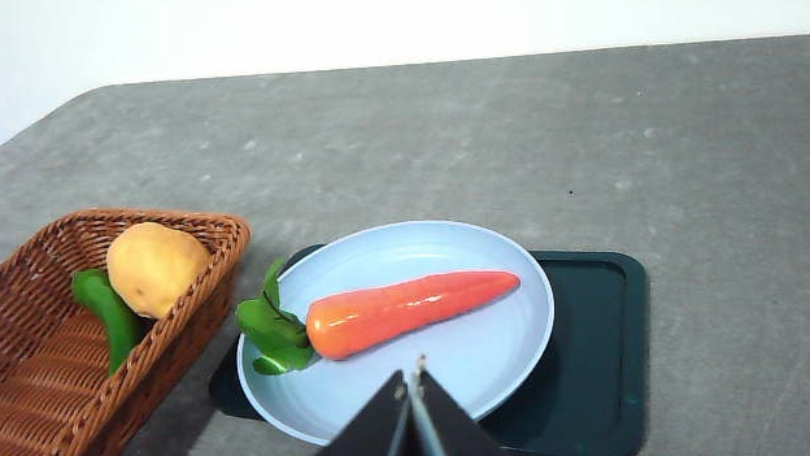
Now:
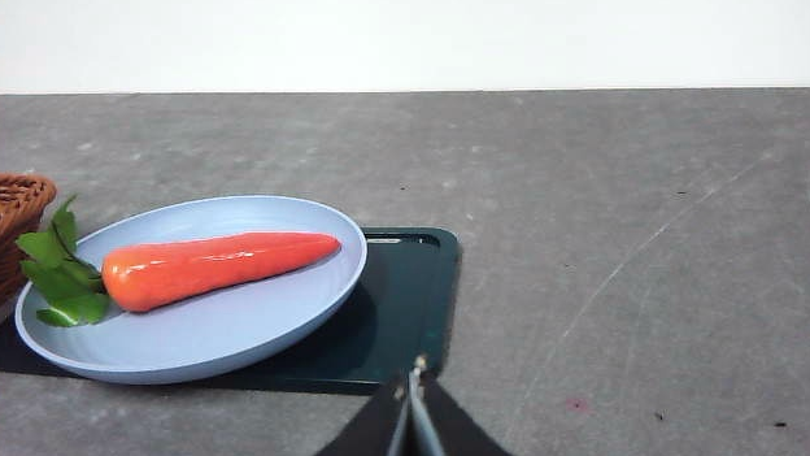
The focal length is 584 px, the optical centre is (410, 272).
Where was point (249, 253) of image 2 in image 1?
[434, 298]
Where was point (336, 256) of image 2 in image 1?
[515, 292]
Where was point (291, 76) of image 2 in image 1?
[434, 45]
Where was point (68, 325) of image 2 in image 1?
[279, 372]
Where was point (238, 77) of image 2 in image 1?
[380, 50]
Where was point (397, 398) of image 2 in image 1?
on the gripper
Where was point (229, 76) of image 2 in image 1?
[371, 50]
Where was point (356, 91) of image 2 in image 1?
[503, 56]
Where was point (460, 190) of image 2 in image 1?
[636, 193]
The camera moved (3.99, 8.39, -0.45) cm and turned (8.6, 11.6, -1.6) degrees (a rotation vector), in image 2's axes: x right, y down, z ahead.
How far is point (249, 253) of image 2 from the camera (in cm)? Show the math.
In image 1: (434, 298)
Lens distortion: small
With the camera's turn undone = (434, 298) rotated by (-8.6, -11.6, 1.6) degrees = (312, 387)
Disparity in y = 387 - 253 = 134 px
Pixels from centre = 387 - 272 = 115 px
Depth = (focal length * move down - pixels from centre * move ahead) / disparity = (584 * 8.39 - 115 * (-0.45)) / 134 = (4899.76 - (-51.75)) / 134 = 4951.51 / 134 = 37.0 cm
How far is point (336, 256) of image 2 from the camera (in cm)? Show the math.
In image 1: (515, 292)
Lens distortion: small
With the camera's turn undone = (515, 292) rotated by (-8.6, -11.6, 1.6) degrees = (394, 381)
Disparity in y = 381 - 256 = 125 px
Pixels from centre = 381 - 272 = 109 px
Depth = (focal length * move down - pixels from centre * move ahead) / disparity = (584 * 8.39 - 109 * (-0.45)) / 125 = (4899.76 - (-49.05)) / 125 = 4948.81 / 125 = 39.6 cm
